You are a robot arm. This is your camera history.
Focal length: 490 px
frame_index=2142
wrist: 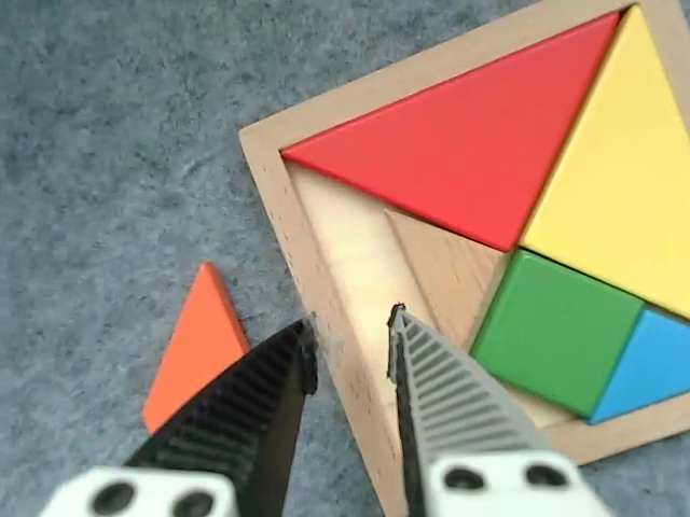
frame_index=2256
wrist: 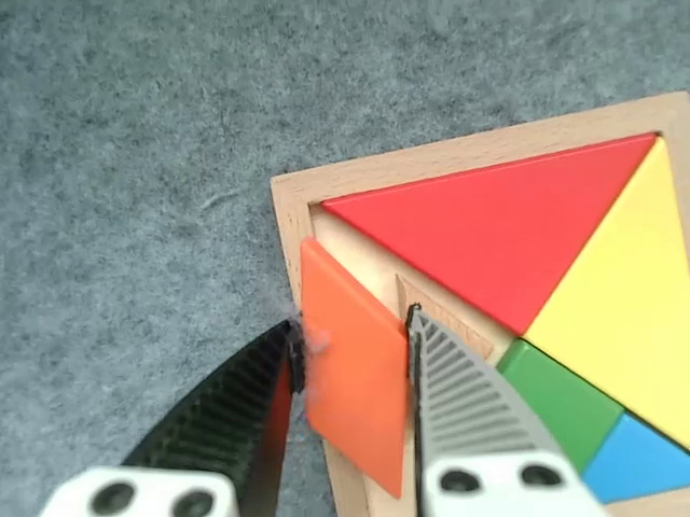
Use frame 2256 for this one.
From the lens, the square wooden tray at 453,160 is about 13.7 cm away.
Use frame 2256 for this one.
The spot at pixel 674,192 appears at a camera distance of 13.6 cm.
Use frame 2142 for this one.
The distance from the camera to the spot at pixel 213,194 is 14.6 cm.
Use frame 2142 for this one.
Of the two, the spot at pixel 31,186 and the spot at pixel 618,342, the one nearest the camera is the spot at pixel 618,342.
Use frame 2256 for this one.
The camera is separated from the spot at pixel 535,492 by 7.1 cm.
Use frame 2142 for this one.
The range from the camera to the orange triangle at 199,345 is 14.0 cm.
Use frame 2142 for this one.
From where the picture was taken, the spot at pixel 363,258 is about 14.2 cm away.
